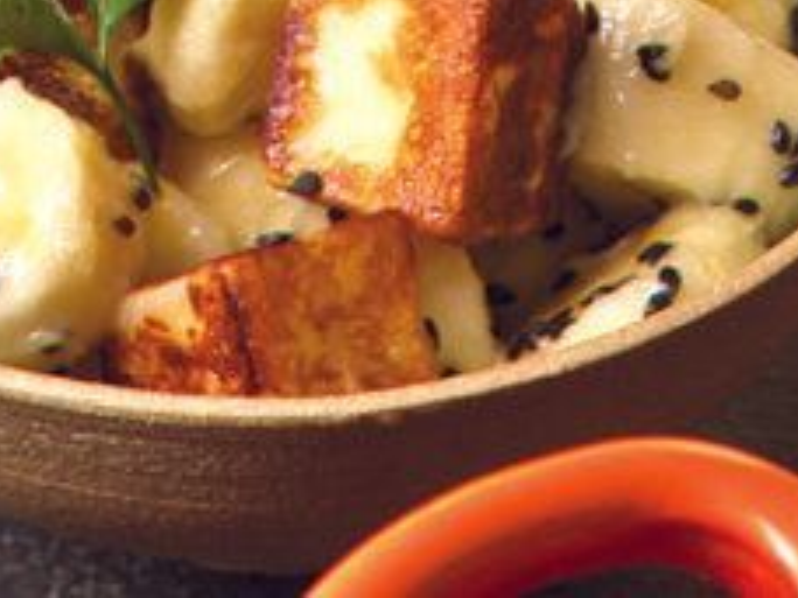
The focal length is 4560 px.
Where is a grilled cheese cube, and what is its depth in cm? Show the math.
Position in the image: (281, 319)
Opposite edges: (106, 351), (414, 299)
Apparent size = sqrt((414 - 106)^2 + (351 - 299)^2) = 312 px
Actual size ≈ 3.1 cm
Distance from the camera = focal length * actual size / apparent size = 4560 * 3.1 / 312 = 45.3 cm
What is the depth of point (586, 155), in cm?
48.2
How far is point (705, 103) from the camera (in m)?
0.482
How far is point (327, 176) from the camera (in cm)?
47.2
